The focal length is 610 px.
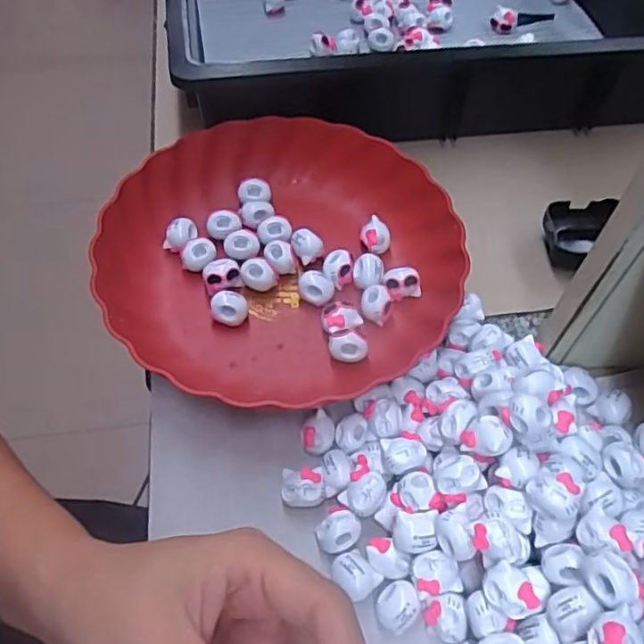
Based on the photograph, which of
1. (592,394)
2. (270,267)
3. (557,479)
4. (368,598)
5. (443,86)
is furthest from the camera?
(443,86)

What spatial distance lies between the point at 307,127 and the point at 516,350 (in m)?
0.23

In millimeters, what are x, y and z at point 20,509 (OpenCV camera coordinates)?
(-126, 78, 255)

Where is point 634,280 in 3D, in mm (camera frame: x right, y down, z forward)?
(164, -22, 321)

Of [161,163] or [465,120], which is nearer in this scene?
[161,163]

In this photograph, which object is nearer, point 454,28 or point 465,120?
point 465,120

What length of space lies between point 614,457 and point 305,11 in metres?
0.54

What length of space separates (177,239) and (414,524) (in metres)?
0.26

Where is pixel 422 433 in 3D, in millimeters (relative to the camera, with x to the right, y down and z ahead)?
(60, 66, 362)

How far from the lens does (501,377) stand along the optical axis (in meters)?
0.36

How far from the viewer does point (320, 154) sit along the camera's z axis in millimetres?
480

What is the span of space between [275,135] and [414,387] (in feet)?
0.74

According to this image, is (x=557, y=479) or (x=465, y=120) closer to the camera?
(x=557, y=479)

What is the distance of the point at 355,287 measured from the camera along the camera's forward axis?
0.44 m

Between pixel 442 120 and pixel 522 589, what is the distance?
0.38 m

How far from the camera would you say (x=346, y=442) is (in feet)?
1.22

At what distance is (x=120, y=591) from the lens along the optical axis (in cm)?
20.2

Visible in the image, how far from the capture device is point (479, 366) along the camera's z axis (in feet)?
1.24

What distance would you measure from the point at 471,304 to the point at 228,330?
169mm

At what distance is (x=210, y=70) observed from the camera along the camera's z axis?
439mm

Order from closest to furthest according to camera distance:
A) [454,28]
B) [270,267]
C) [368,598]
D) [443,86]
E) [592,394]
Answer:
[368,598] → [592,394] → [270,267] → [443,86] → [454,28]

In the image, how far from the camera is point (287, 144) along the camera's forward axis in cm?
47.9

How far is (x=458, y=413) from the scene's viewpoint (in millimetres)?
345
